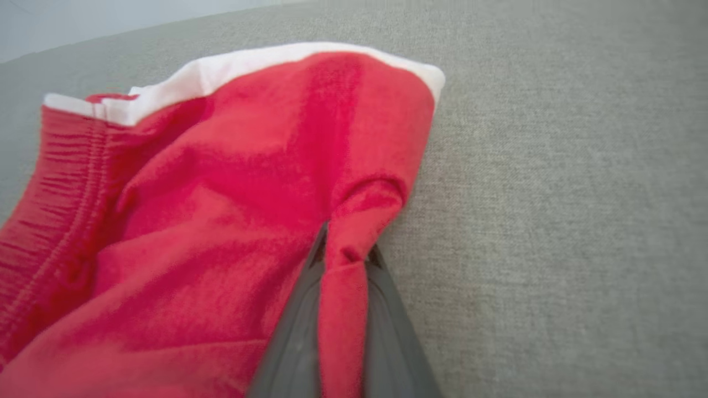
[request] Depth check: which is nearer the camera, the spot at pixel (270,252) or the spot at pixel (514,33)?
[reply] spot at pixel (270,252)
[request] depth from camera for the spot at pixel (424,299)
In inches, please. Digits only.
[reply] 3.8
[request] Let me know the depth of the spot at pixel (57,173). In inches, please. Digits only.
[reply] 3.9
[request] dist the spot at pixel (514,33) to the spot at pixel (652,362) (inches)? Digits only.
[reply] 6.9
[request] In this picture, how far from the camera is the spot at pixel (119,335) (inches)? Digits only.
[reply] 3.5
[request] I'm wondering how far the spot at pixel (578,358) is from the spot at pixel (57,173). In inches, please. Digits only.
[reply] 7.7
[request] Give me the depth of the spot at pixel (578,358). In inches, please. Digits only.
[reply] 3.2
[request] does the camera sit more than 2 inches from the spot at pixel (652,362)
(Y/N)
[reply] Y
